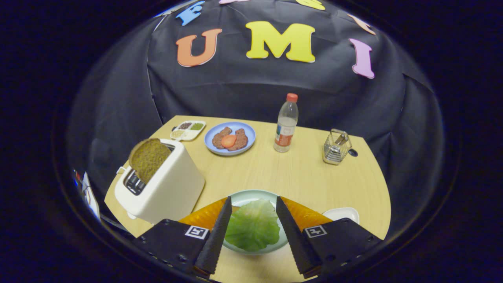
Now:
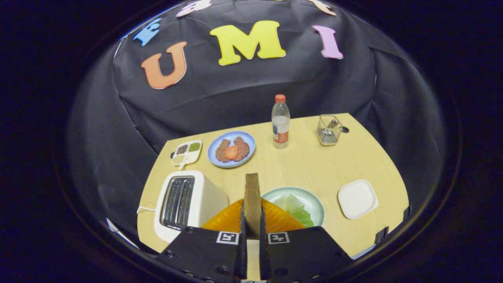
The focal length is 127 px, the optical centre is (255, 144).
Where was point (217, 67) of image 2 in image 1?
[243, 58]
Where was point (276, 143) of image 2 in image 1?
[276, 145]
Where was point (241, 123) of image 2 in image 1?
[250, 118]
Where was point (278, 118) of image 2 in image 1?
[285, 118]
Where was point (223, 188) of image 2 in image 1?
[205, 172]
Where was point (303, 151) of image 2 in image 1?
[302, 160]
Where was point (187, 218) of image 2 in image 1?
[146, 183]
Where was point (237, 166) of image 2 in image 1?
[228, 155]
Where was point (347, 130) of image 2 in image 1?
[356, 154]
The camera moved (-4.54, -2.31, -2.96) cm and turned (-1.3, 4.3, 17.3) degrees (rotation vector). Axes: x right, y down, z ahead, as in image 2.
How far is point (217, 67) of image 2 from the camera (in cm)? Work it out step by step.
Same point in image 1: (243, 58)
Lens distortion: too large to triangulate
Estimated depth ~ 52.7 cm
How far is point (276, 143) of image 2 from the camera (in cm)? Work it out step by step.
Same point in image 1: (276, 145)
Lens distortion: small
With the camera's turn undone = (276, 145) rotated by (1.3, -4.3, -17.3) degrees = (265, 137)
Parallax in x = 265 - 276 = -11 px
Pixels from centre = 265 - 255 = 10 px
Depth = (focal length * move right - pixels from centre * move ahead) / parallax = (127 * (-4.54) - 10 * (-2.96)) / (-11) = (-576.58 - (-29.6)) / (-11) = -546.98 / (-11) = 49.7 cm
